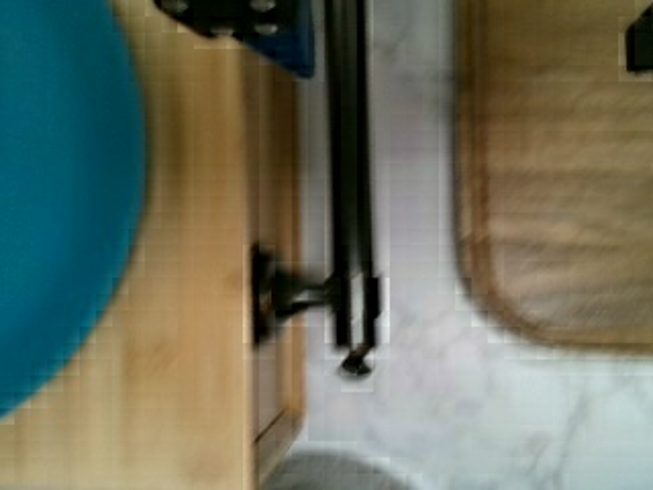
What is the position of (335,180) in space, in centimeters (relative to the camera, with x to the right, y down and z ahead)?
(0.4, -3.0, 29.5)

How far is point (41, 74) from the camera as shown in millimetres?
269

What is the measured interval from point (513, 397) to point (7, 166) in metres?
0.288

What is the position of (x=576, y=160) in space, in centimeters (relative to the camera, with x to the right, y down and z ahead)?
(14.0, -4.7, 34.9)

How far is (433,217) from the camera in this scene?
0.374 m

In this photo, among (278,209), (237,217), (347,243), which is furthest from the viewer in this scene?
(278,209)

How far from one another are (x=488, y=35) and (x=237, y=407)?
9.85 inches

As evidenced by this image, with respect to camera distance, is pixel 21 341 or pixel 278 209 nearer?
pixel 21 341

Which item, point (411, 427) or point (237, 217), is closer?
point (237, 217)

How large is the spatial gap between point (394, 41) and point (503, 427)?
23.8cm

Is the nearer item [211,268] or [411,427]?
[211,268]

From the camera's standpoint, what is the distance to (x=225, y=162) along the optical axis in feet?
0.850

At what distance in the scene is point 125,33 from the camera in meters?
0.265

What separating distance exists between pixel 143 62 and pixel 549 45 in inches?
8.86

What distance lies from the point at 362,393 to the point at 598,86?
22.2cm

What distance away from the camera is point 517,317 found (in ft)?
1.151

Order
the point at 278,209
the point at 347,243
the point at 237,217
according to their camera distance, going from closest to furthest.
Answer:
1. the point at 237,217
2. the point at 347,243
3. the point at 278,209

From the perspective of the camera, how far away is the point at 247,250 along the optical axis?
0.261 meters

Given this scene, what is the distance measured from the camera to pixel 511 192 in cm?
35.4

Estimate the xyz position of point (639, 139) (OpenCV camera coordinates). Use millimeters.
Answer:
(173, -58, 344)

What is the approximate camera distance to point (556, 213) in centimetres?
35.0

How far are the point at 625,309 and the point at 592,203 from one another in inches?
2.39

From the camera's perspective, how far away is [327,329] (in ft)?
1.248
